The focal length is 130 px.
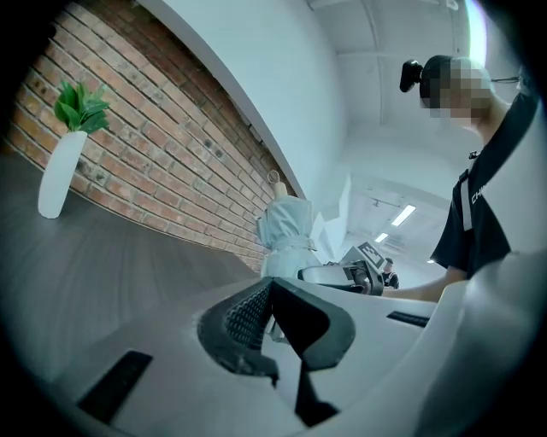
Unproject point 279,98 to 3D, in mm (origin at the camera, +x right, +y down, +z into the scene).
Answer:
(31, -630, 546)

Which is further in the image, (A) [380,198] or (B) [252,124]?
(A) [380,198]

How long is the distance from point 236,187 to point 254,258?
2.074ft

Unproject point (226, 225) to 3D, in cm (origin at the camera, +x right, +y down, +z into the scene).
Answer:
(-28.2, 5.6, 74.4)

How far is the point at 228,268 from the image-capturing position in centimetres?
57.1

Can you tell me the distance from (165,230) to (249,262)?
0.693m

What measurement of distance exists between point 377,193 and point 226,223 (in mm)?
3630

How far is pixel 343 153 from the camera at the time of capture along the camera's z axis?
5.267 ft

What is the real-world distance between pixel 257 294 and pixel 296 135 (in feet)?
2.954

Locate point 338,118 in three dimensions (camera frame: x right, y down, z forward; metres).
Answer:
(0.797, -1.196, 1.243)

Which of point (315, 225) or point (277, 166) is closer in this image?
point (277, 166)

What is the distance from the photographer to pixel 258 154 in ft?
2.469

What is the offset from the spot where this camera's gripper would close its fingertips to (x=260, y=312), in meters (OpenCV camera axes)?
(-0.018, 0.019, -0.027)

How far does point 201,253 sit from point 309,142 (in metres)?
1.040

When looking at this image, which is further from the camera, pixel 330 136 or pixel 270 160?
pixel 330 136

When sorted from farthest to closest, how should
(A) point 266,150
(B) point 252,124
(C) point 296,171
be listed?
(C) point 296,171, (A) point 266,150, (B) point 252,124

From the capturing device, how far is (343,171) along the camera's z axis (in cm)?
139.8

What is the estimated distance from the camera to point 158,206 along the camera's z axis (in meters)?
0.434

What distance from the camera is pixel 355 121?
1.628m

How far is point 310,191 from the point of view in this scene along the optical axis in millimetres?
1166

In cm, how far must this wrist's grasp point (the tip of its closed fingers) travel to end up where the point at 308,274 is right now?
4.9

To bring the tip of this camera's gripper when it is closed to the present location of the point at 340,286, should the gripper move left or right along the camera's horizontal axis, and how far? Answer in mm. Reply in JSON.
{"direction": "right", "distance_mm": 77}

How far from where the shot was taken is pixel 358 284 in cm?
15.5

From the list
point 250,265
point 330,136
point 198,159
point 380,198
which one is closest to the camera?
point 198,159

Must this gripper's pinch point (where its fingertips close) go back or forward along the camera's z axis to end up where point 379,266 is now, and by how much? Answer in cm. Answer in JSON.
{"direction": "forward", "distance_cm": 6.4}

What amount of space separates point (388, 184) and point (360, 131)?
3.253 feet

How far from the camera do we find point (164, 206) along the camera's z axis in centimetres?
45.4
